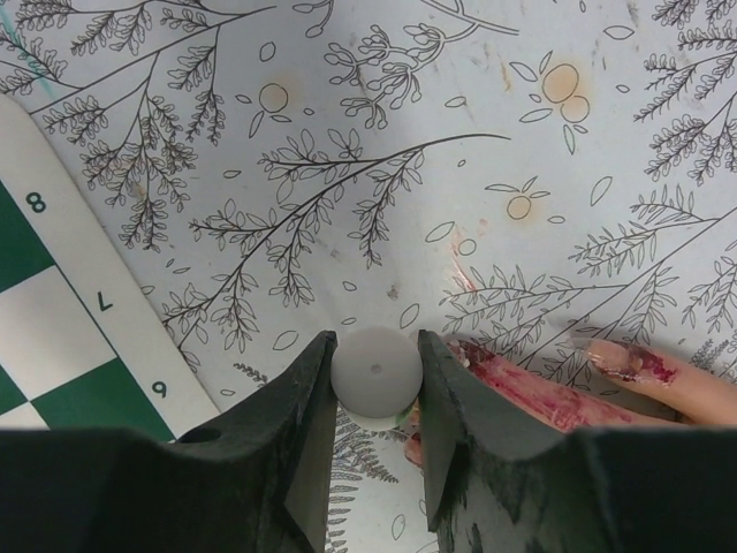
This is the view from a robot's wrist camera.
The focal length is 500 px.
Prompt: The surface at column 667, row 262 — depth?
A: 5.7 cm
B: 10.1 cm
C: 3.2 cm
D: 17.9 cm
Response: D

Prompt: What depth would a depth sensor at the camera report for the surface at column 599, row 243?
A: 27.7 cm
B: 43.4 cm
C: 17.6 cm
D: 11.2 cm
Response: C

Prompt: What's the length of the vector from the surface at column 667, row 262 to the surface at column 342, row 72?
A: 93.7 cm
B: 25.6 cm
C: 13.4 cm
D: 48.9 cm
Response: C

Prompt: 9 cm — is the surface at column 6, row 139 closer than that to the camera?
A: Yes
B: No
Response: B

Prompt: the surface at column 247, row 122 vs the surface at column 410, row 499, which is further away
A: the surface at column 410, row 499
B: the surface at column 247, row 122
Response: A

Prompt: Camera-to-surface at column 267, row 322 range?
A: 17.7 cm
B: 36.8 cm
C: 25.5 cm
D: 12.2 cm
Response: A

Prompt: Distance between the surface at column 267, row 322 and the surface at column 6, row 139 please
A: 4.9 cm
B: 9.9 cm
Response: B

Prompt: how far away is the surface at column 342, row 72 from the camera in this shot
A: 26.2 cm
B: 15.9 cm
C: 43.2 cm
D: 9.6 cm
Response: B

